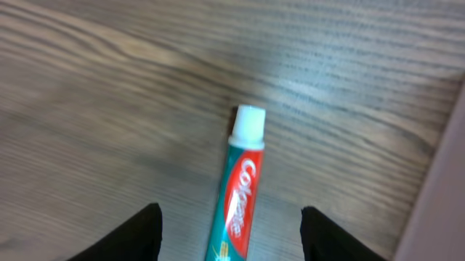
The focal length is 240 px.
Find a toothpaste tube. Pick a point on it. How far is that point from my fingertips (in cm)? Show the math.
Where the fingertips would meet: at (231, 214), depth ≈ 9.5 cm
Toothpaste tube: at (228, 243), depth ≈ 14.1 cm
Forward = object depth − fingertip depth = 14.1 − 9.5 = 4.6 cm
Right of the fingertips ≈ -0.2 cm
Down from the fingertips ≈ 3.3 cm
Distance = √(forward² + right² + down²) = √(4.6² + (-0.2)² + 3.3²) = 5.7 cm
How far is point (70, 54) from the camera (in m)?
0.150
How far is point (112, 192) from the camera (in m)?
0.160
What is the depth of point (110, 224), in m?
0.163
